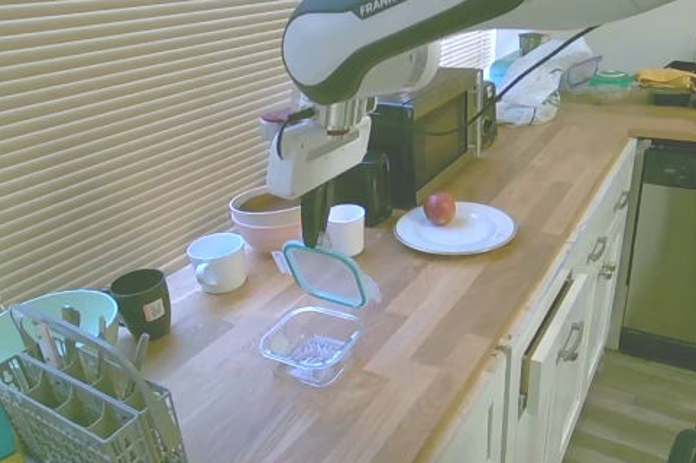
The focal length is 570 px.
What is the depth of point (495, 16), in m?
0.444
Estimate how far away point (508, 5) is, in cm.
43.2
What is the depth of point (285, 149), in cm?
63.3
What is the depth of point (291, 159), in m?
0.633
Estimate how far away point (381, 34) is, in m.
0.483
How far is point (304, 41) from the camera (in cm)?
51.7
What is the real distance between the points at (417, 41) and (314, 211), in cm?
32.1
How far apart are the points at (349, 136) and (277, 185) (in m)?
0.149
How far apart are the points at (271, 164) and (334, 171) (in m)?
0.114
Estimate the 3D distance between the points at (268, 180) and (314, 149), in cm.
6.8
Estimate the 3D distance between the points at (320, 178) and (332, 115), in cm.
8.4
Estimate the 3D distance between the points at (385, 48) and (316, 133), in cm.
19.8
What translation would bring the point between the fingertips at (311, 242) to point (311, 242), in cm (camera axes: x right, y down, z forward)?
0.1, 0.0, -0.9
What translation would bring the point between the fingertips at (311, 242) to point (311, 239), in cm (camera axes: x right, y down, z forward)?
0.1, -0.4, -1.2
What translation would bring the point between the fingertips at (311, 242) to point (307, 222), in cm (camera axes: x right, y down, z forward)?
-0.3, -2.7, -2.5
